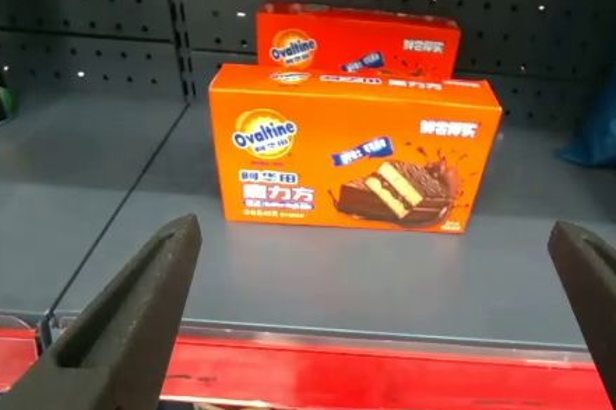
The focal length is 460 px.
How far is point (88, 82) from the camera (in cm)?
45.9
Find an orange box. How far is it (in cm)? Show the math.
Pixel: (354, 148)
Edges: (216, 141), (486, 159)
Size in the image = √((486 − 216)² + (159 − 141)²) = 271 px
Physical size ≈ 17.9 cm
Distance = focal length × physical size / size in the image = 460 × 17.9 / 271 = 30.4 cm
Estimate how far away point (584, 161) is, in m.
0.464
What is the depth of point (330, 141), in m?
0.294
